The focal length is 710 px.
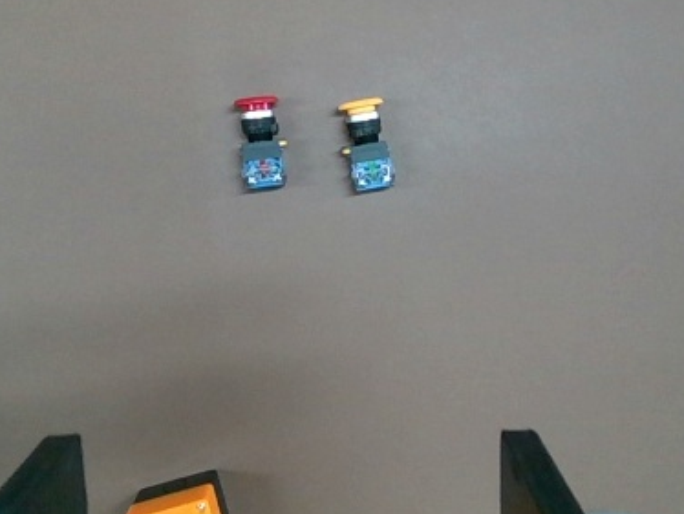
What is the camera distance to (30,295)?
618 mm

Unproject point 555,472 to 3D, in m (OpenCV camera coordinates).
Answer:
(0.039, 0.040, 0.135)

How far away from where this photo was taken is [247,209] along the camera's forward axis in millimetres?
619

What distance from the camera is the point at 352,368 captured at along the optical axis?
0.64 m

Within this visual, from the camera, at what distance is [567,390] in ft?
2.12

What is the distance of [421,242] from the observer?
0.63 meters

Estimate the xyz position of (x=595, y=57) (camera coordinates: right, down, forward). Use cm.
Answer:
(22.6, -17.8, 61.7)

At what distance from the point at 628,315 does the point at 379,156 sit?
269 millimetres

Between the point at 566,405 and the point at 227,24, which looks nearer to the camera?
the point at 227,24

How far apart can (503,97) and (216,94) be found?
25.3cm

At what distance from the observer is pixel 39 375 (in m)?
0.62

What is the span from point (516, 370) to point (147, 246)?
0.34m

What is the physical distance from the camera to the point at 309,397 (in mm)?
638

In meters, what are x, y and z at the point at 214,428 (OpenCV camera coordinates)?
(-0.111, 0.149, 0.637)

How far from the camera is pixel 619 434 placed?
0.65 meters

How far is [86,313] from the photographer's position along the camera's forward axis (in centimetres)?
62.1

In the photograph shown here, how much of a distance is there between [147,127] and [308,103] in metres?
0.14

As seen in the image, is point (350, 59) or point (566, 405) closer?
point (350, 59)

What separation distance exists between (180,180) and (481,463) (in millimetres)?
367

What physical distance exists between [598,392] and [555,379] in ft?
0.14
